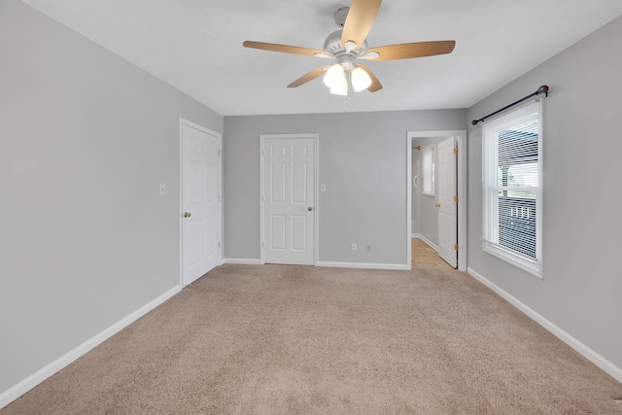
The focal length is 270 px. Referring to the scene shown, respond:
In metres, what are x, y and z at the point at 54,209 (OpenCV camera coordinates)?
(-1.71, 0.01, 1.81)

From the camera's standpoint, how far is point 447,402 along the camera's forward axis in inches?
60.6

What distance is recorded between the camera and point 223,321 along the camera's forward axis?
249cm

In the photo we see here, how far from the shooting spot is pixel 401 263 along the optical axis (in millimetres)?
4051

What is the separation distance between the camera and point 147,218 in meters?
2.67

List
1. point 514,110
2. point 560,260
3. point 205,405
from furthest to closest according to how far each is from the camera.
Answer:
point 514,110
point 560,260
point 205,405

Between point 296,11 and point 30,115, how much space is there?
5.77ft

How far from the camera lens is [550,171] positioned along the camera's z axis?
2328 mm

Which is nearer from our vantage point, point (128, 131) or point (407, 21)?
point (407, 21)

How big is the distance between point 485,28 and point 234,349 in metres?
2.96

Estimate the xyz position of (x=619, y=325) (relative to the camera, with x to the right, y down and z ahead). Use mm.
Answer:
(1980, 755, 1744)

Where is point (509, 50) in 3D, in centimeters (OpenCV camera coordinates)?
(161, -128, 221)

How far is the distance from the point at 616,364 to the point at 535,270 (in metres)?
0.88

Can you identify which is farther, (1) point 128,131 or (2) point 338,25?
(1) point 128,131

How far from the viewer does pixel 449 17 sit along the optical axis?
5.84 feet

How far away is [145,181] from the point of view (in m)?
2.64

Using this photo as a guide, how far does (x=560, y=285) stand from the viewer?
223 cm

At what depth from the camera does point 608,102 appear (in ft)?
5.98

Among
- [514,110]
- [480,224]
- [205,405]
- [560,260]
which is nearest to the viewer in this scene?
[205,405]

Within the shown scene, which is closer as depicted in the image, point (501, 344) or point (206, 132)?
point (501, 344)

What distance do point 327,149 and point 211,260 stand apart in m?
2.38

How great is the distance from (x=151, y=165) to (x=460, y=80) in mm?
3272

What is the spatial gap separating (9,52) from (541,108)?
152 inches
